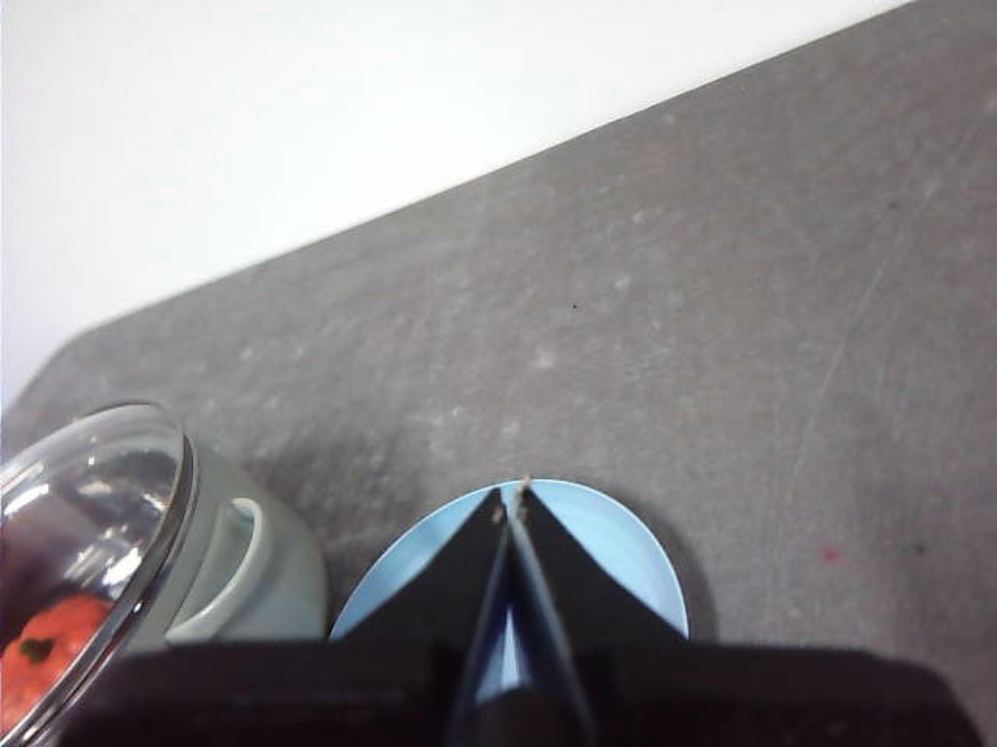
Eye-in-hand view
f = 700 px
What's the approach distance from the fingertips to the pumpkin located at 44,654? Answer: 167 millimetres
How far are you from the lid located at 84,531? Measure from the fingertips. Answer: 420 millimetres
Which way, up or down in its own camera frame, should the end effector shift to point directly at the pumpkin located at 44,654? Answer: down
Before grasping the pumpkin located at 44,654, should you move the gripper right? (Y/N) Answer: N
